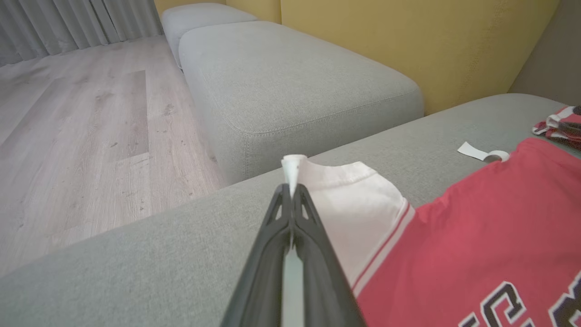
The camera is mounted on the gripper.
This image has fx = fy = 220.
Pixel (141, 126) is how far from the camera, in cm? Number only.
110.2
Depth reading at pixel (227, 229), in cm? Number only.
23.5
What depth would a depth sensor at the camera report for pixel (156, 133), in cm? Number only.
105.0
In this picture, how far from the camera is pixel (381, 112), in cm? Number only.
53.7
